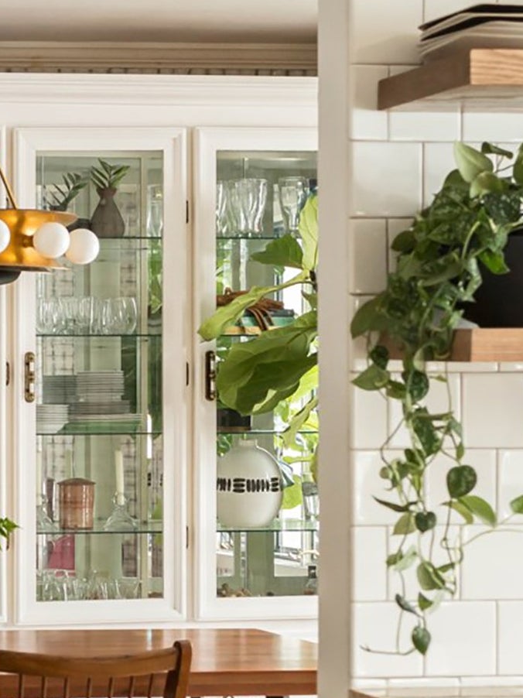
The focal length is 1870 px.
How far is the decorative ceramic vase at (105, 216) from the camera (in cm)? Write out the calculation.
Edges: (107, 187), (107, 239)
Actual size: about 15.7 cm
Apparent size = 239 - 187 = 52 px
Depth = focal length * actual size / apparent size = 1870 * 15.7 / 52 = 564.6 cm
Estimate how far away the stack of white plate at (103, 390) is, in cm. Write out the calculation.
Edges: (70, 406), (129, 406)
Actual size: about 18.2 cm
Apparent size = 129 - 70 = 59 px
Depth = focal length * actual size / apparent size = 1870 * 18.2 / 59 = 576.8 cm
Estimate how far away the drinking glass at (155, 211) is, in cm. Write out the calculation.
Edges: (155, 183), (153, 239)
Actual size: about 16.8 cm
Apparent size = sqrt((155 - 153)^2 + (239 - 183)^2) = 56 px
Depth = focal length * actual size / apparent size = 1870 * 16.8 / 56 = 561.0 cm
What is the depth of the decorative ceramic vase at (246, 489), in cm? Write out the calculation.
Edges: (248, 437), (248, 530)
Actual size: about 28.6 cm
Apparent size = 530 - 437 = 93 px
Depth = focal length * actual size / apparent size = 1870 * 28.6 / 93 = 575.1 cm
